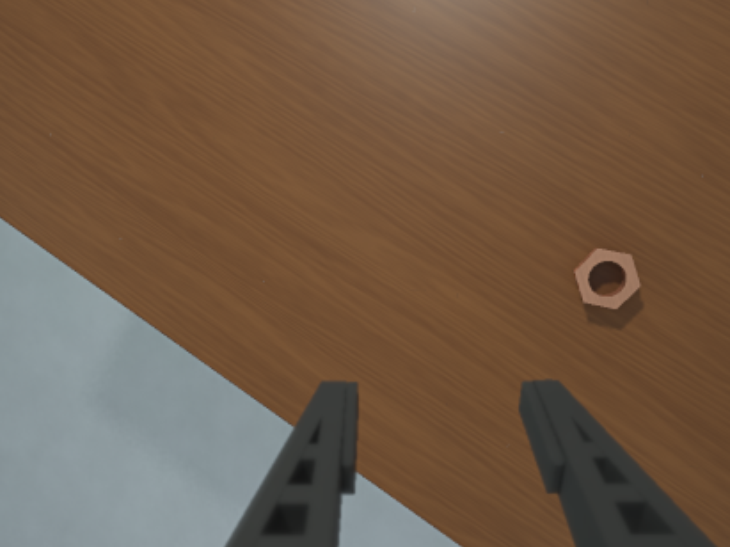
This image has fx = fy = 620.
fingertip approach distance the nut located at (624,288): 6.8 inches.
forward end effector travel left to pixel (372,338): 8.0 inches.
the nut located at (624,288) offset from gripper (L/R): Right 4.1 inches.
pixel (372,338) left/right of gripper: Left.
